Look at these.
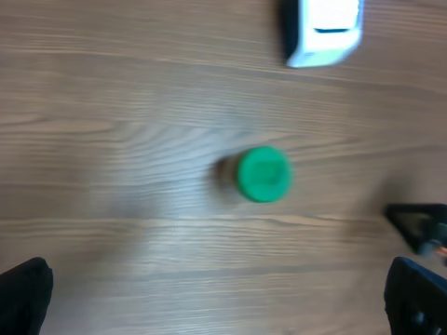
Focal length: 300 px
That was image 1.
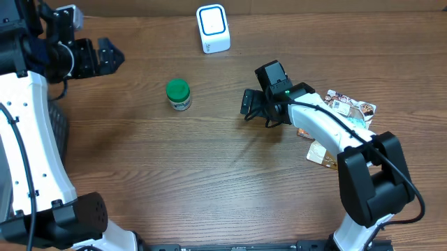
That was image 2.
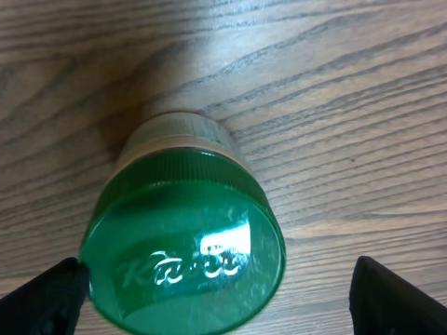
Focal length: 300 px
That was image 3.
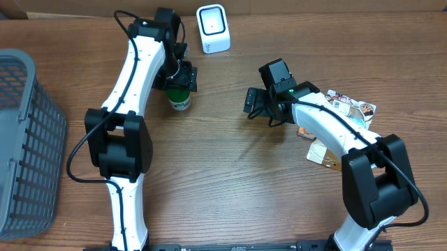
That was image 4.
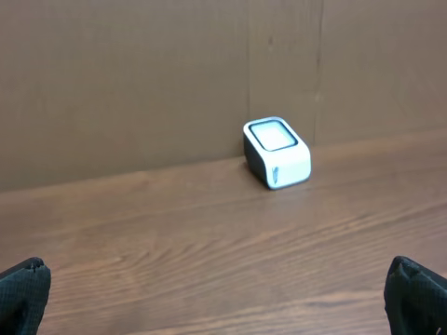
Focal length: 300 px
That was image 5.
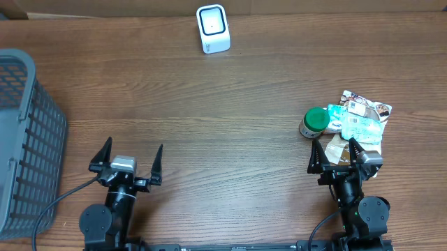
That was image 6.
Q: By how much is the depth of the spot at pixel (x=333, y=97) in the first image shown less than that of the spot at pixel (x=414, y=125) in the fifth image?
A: 234 mm
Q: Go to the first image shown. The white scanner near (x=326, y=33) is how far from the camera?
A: 413 mm
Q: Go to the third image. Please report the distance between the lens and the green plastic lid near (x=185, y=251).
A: 92 mm
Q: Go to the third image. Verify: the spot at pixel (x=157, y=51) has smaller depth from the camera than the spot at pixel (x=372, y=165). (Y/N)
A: Y
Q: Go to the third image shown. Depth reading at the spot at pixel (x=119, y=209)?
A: 84 mm
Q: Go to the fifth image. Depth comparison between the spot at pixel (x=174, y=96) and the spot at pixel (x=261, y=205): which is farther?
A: The spot at pixel (x=174, y=96)
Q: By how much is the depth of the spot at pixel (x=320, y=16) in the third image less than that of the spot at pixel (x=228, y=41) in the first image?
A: 290 mm
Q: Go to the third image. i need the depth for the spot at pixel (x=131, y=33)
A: 142 mm
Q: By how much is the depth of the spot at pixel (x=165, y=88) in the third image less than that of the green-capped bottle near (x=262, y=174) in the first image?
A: 194 mm
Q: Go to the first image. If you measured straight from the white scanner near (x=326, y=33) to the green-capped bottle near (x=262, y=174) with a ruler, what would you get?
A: 221 mm
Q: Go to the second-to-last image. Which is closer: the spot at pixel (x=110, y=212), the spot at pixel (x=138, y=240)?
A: The spot at pixel (x=138, y=240)
